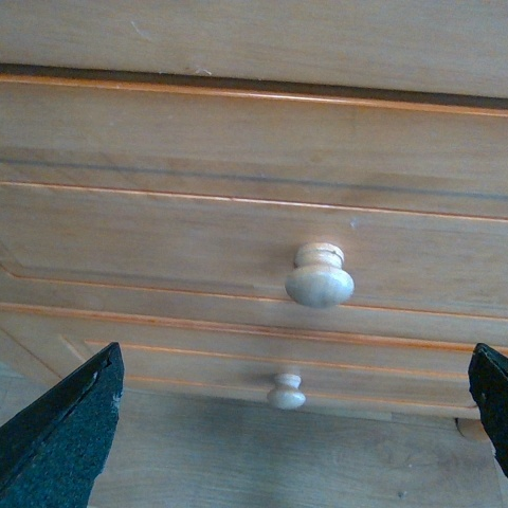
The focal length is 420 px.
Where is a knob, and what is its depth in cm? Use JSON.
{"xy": [320, 285], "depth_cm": 15.4}
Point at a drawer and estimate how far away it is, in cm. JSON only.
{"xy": [176, 355], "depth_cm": 28.0}
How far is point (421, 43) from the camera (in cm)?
9.2
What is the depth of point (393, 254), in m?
0.160
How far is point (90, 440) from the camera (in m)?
0.082
